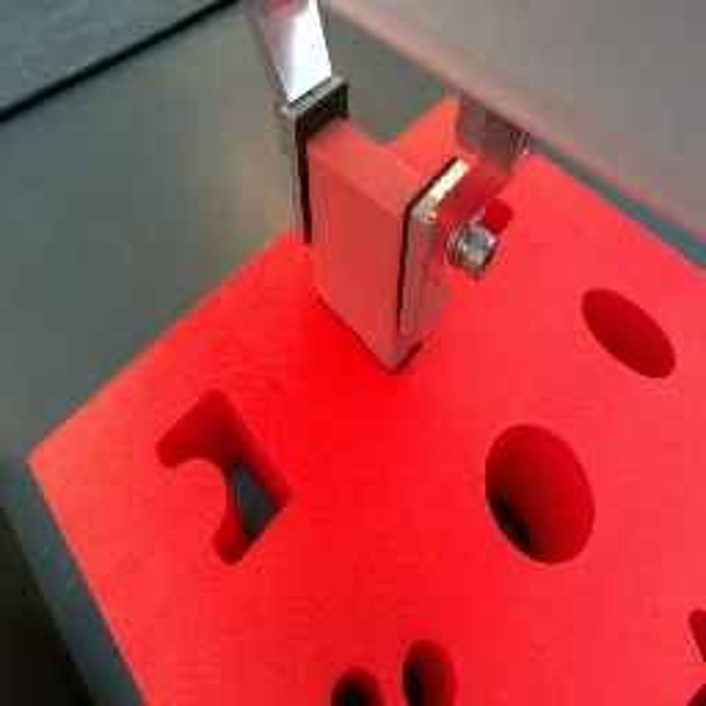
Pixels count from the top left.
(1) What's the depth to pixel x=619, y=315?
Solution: 17.9cm or so.
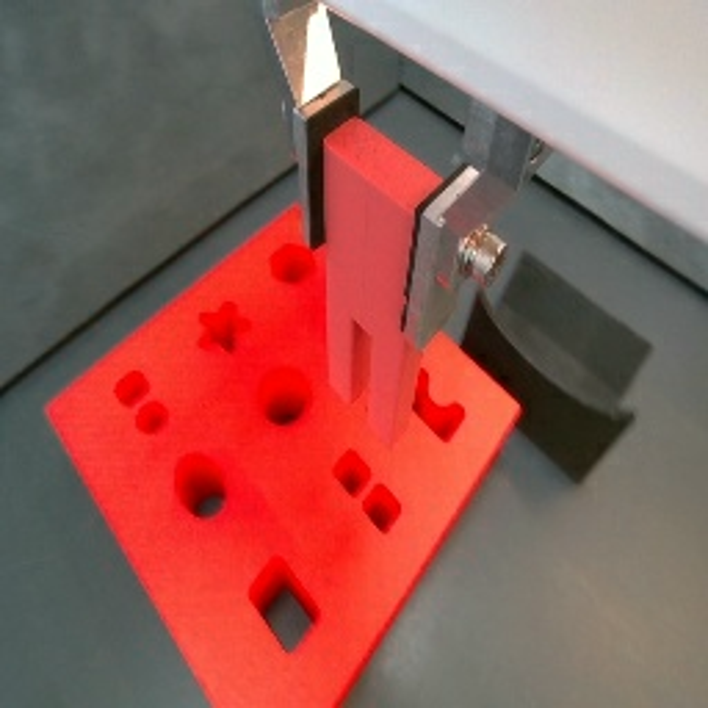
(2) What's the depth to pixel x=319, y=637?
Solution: 22.9cm or so.
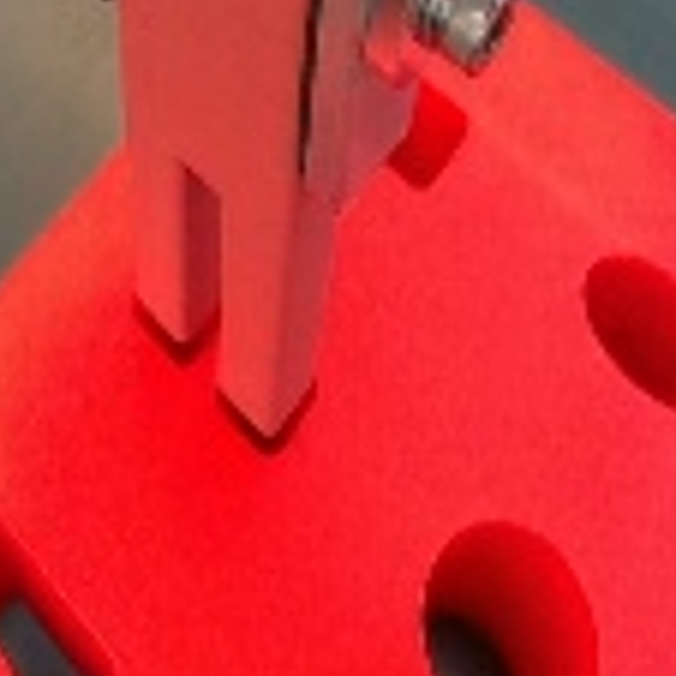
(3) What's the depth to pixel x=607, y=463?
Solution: 21.7cm or so.
